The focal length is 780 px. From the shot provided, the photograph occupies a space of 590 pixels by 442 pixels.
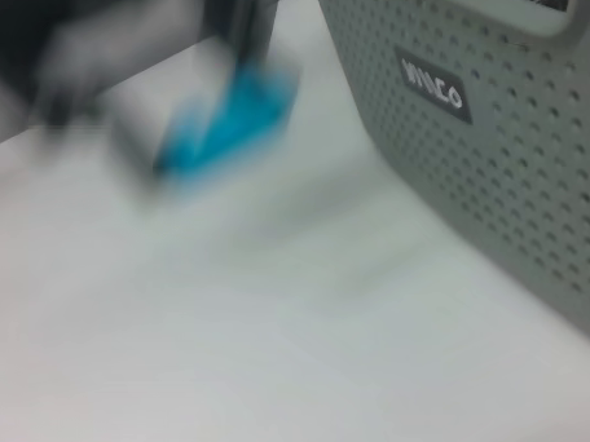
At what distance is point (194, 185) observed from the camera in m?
0.512

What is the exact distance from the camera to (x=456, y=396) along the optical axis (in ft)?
1.060

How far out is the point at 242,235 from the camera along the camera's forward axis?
0.455 m

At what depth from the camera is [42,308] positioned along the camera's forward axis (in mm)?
467

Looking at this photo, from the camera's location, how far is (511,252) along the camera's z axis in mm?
339

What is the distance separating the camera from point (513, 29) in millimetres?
234

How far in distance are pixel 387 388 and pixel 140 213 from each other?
234 millimetres

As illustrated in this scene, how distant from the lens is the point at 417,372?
339 mm

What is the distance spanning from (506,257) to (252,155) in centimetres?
21.6

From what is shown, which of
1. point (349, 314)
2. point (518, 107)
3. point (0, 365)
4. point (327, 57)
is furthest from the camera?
point (327, 57)

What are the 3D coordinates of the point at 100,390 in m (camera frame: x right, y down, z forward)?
(-0.099, 0.086, 0.397)

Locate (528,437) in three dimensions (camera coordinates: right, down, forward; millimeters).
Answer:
(88, 82, 299)

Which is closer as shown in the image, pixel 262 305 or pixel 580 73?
pixel 580 73

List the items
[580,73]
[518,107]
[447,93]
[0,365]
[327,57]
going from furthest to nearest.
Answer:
[327,57] → [0,365] → [447,93] → [518,107] → [580,73]

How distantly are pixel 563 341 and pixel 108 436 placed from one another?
21.1 centimetres

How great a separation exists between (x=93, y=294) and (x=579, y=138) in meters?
0.306

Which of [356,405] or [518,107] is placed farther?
[356,405]

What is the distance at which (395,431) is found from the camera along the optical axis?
0.320 meters

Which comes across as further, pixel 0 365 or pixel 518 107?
pixel 0 365

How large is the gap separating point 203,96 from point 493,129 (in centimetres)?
34.9

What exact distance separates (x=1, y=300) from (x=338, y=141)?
0.232 m

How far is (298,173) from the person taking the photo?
48.1cm

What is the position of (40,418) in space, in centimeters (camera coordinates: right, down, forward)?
(-12.9, 10.0, 39.6)
